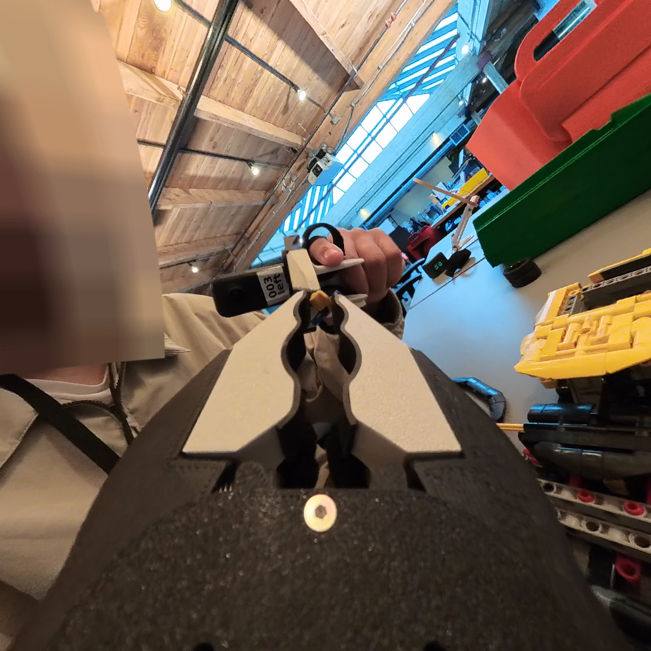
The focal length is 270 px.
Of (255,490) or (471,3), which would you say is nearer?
(255,490)

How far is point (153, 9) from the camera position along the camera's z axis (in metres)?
2.11

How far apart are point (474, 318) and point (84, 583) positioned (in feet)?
1.68

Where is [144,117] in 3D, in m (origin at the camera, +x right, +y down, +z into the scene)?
(-1.788, -2.053, 2.700)

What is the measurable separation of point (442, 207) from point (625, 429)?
12.095 feet

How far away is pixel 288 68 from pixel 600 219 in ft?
14.66

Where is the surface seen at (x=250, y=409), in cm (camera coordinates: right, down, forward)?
(-2.0, 2.3, 7.4)

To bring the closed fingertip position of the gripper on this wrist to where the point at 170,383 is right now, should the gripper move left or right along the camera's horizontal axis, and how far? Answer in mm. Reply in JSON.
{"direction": "left", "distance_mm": 201}

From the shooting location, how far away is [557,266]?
40.6cm

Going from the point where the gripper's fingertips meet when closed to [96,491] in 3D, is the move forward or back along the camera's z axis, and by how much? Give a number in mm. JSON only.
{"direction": "forward", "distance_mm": 99}

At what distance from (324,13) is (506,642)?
15.967ft

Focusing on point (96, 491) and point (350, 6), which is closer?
point (96, 491)

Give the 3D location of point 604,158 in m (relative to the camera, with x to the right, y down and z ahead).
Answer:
(0.404, -0.243, 0.396)

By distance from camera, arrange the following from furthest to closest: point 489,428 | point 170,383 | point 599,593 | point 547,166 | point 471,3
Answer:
point 471,3 > point 547,166 > point 170,383 > point 599,593 > point 489,428

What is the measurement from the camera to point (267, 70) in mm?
3290

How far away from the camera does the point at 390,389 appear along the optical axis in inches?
3.14

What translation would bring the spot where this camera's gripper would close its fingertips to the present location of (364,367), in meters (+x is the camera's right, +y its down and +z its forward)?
(0.013, 0.029, -0.065)

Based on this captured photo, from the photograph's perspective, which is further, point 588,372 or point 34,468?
point 34,468

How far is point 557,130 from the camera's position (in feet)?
1.83

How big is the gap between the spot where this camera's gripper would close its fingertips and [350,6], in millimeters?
5068

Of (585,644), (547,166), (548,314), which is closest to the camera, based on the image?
(585,644)

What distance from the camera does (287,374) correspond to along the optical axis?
0.279 feet

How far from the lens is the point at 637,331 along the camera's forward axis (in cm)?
13.7

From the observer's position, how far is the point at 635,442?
123 mm

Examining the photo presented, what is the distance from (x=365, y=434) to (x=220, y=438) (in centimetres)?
3.6

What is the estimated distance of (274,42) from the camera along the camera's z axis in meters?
3.05

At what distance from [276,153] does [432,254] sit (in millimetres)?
4428
